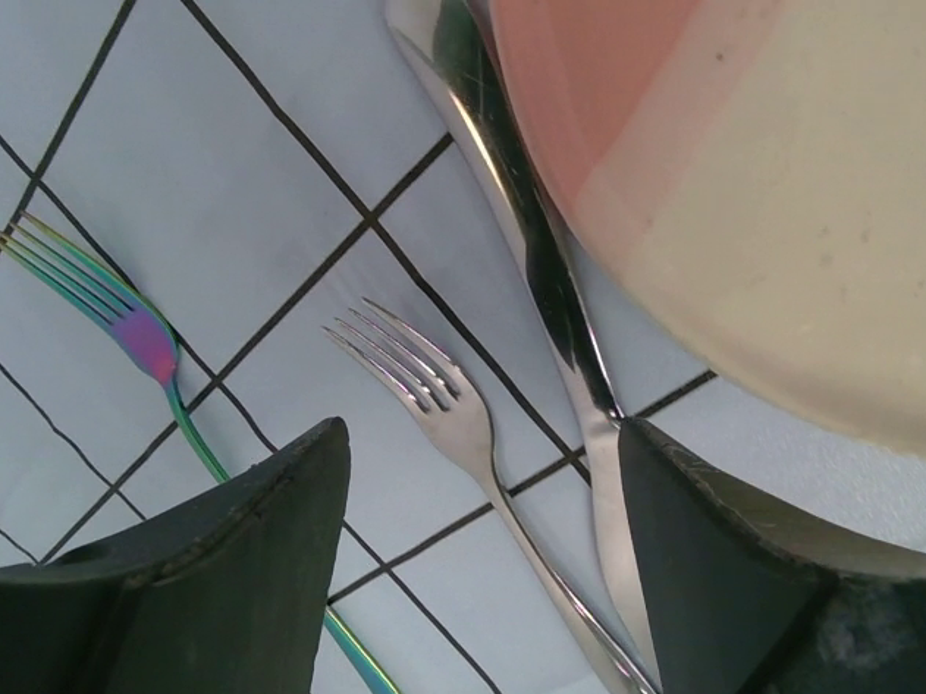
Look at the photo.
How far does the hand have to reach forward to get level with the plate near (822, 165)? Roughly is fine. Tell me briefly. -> Estimated 1 inch.
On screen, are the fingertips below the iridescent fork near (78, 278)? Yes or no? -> Yes.
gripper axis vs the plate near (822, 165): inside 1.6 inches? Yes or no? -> no
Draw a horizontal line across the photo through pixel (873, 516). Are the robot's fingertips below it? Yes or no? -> No.
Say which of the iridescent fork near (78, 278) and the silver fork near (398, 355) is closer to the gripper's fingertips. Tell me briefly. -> The answer is the silver fork.
